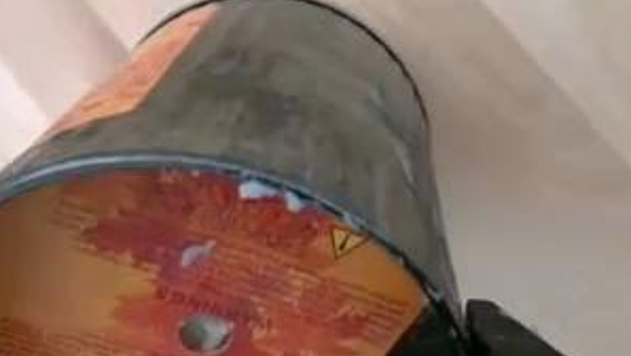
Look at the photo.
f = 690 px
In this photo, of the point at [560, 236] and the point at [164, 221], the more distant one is the point at [560, 236].
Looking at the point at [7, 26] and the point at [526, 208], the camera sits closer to the point at [526, 208].
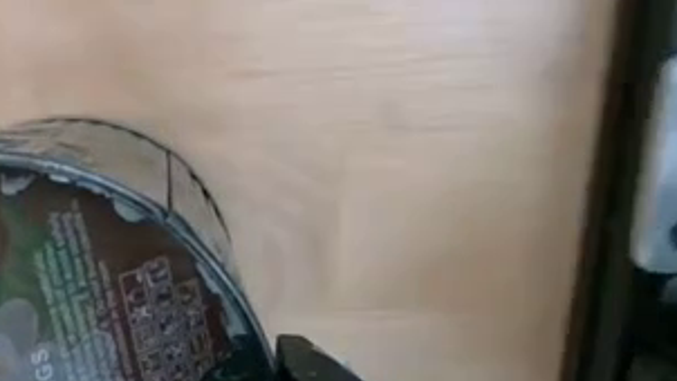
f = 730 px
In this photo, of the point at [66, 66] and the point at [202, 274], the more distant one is the point at [66, 66].
